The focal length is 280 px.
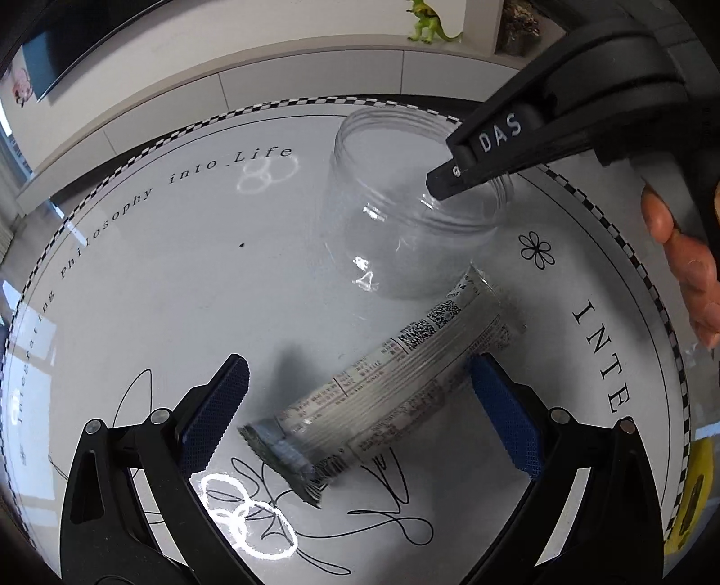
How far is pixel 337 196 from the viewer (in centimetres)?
18.4

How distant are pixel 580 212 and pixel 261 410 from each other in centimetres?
28.0

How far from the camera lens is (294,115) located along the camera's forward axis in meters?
0.253

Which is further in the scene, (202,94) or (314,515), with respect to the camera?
(202,94)

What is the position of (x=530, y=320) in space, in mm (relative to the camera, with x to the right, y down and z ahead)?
(96, 18, 138)

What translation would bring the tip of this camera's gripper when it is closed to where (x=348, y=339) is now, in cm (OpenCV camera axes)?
(-0.7, -1.0, 0.5)

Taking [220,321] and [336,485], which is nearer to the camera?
[336,485]

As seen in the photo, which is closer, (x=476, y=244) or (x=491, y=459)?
(x=491, y=459)

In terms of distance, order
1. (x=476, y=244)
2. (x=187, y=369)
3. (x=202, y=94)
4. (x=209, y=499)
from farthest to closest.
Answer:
1. (x=202, y=94)
2. (x=476, y=244)
3. (x=187, y=369)
4. (x=209, y=499)

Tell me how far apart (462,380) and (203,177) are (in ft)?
0.818

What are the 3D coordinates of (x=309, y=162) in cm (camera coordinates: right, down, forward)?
(-4.3, -10.2, 20.6)

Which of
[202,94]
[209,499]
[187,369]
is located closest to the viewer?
[209,499]

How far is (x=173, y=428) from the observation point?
6.1 centimetres

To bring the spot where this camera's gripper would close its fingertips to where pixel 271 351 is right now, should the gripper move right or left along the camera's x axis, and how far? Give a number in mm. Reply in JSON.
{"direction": "left", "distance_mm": 46}

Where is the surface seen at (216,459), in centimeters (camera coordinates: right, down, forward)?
(-7.1, 8.3, 10.3)

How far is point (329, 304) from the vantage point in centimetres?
14.5

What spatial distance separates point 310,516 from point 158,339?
12.9cm

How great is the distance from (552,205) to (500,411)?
7.41 inches

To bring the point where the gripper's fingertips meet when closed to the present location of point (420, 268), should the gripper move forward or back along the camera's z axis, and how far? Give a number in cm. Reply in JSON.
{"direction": "forward", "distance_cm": 2.4}

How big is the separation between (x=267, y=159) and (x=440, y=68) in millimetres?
856

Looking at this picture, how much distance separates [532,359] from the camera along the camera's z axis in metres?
0.127

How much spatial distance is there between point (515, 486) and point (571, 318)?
10.5cm

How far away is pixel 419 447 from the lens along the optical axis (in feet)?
0.357

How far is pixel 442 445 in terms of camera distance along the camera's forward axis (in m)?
0.109

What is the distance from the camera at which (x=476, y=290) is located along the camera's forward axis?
0.117 meters

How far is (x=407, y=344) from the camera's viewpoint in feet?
0.344

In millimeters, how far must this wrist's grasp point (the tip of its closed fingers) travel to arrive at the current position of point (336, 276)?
49
